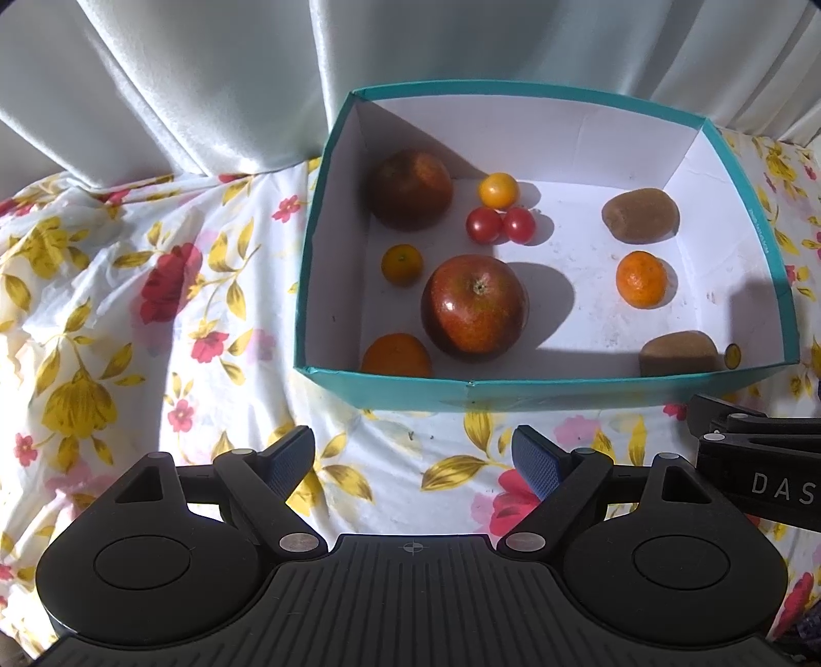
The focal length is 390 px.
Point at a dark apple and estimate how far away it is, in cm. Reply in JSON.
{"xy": [474, 299], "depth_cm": 22.7}
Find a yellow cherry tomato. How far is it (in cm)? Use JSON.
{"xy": [500, 188], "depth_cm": 28.6}
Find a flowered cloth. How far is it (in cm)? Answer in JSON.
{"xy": [147, 302], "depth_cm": 30.7}
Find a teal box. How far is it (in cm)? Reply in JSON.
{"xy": [574, 146], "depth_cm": 26.8}
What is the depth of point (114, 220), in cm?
30.9
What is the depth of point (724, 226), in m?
0.214
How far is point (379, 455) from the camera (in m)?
0.258
